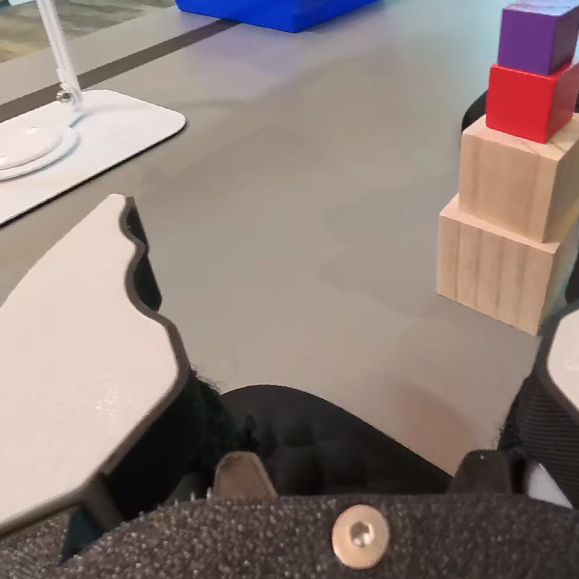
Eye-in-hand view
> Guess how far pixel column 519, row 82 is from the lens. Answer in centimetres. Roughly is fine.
14 cm
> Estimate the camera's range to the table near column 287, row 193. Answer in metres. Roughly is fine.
0.32 m
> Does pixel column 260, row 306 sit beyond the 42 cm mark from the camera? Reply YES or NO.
NO
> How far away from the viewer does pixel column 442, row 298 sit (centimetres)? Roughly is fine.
23 cm
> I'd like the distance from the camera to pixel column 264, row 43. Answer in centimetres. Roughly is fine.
55 cm
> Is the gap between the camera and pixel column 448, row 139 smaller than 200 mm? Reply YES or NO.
NO
